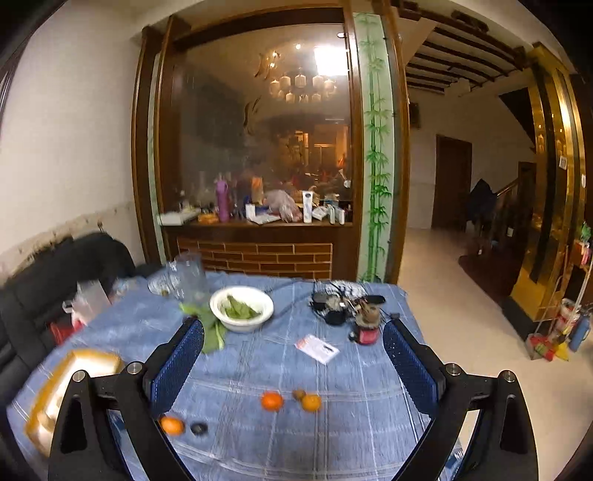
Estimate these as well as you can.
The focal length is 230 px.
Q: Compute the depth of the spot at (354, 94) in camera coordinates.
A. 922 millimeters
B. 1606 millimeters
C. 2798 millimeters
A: A
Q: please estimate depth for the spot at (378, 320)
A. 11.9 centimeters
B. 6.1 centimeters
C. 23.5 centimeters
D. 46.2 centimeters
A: D
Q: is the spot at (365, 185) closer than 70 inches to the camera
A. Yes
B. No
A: A
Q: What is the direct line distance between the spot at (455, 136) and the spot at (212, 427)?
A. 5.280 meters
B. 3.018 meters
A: A
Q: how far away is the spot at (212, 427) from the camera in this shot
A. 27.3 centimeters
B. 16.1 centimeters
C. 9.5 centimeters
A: A
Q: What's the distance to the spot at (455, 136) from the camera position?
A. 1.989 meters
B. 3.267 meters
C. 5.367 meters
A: B
